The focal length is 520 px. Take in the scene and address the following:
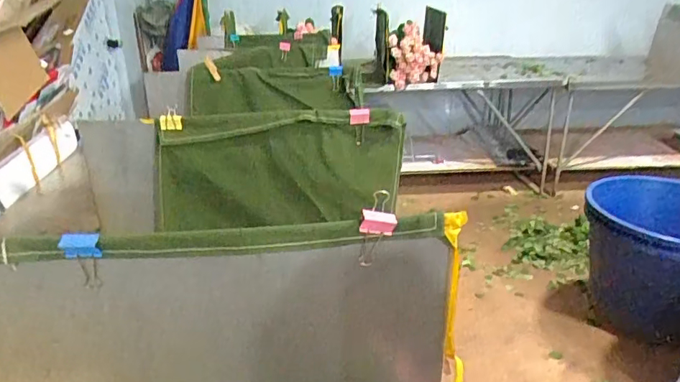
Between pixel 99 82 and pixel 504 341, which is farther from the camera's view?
pixel 99 82

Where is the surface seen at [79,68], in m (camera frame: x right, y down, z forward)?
(-1.127, -0.530, 2.260)

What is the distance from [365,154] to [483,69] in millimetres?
2064

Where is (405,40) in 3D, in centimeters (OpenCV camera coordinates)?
(31.4, -72.0, 249.7)

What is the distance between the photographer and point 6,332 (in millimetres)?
508

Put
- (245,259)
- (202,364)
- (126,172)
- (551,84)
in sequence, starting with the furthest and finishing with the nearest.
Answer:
(551,84) > (126,172) > (202,364) > (245,259)

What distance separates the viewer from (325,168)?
86.7cm

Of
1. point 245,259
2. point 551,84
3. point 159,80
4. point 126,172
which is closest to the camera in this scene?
point 245,259

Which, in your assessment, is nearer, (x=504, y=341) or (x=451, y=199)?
(x=504, y=341)

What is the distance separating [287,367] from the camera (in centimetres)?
58.1

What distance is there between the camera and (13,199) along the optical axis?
1.49 metres

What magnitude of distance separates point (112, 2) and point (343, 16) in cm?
103.9

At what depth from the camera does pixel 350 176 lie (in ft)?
2.90

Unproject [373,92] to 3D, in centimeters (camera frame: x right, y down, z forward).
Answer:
(16.6, -49.0, 258.7)

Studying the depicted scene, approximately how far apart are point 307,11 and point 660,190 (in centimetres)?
183.5

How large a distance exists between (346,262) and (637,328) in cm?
160.6

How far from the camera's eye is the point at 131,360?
0.54 metres

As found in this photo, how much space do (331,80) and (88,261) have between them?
31.15 inches

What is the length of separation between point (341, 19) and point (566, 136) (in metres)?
1.31

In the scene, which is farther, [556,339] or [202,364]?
[556,339]

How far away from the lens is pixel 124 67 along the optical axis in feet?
8.27

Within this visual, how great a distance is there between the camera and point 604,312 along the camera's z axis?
1.79m

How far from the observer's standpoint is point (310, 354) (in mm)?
577
